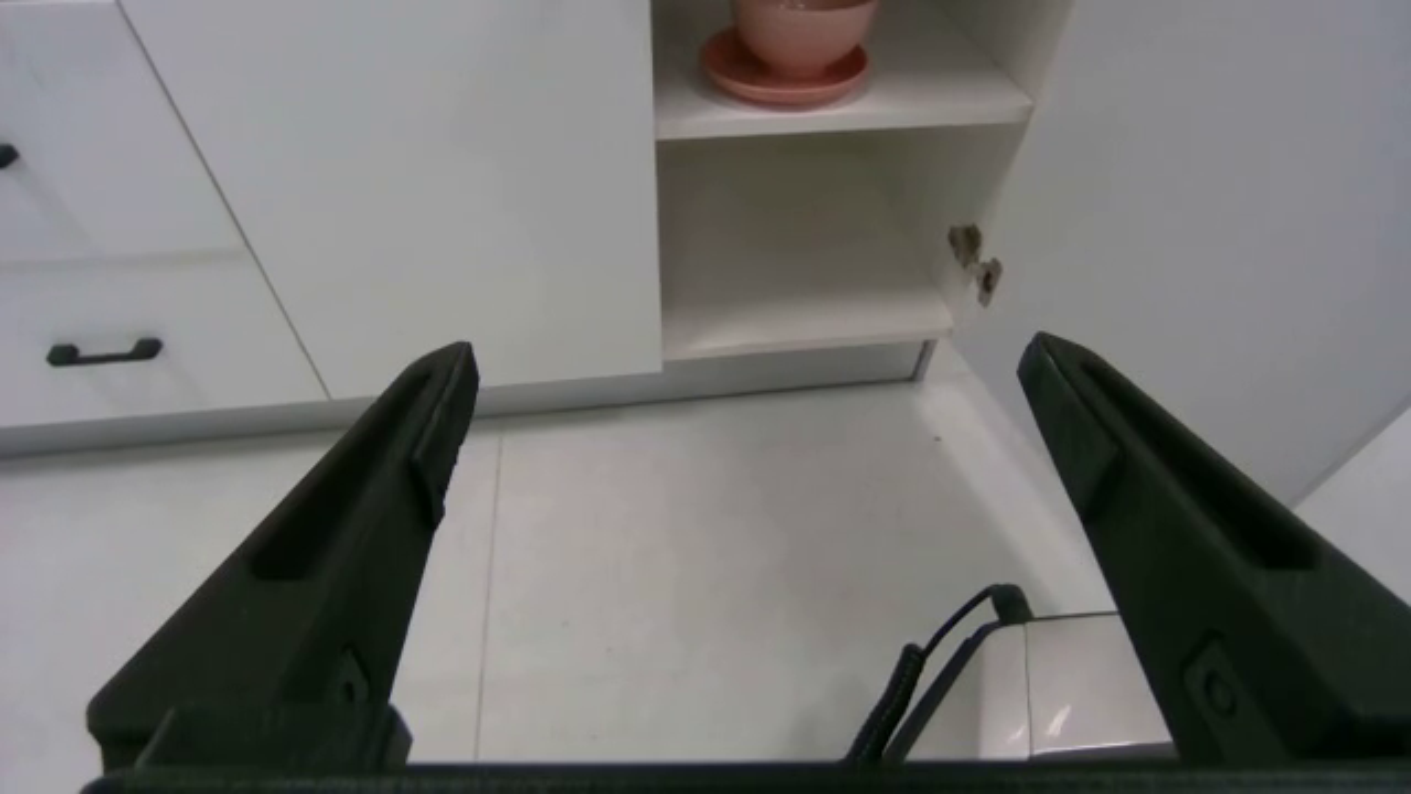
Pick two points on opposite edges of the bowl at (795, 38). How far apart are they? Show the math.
Physical size ≈ 11.5 cm
Opposite edges: (741, 38), (863, 38)
Size in the image = 863 − 741 = 122 px
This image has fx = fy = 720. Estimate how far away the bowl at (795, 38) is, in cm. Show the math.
Distance = focal length × physical size ÷ size in the image = 720 × 11.5 ÷ 122 = 67.9 cm
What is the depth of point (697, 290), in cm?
90.8
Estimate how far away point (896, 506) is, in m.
0.846
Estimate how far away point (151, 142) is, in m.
0.575
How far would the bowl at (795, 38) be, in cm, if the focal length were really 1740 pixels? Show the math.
Distance = focal length × physical size ÷ size in the image = 1740 × 11.5 ÷ 122 = 164.0 cm
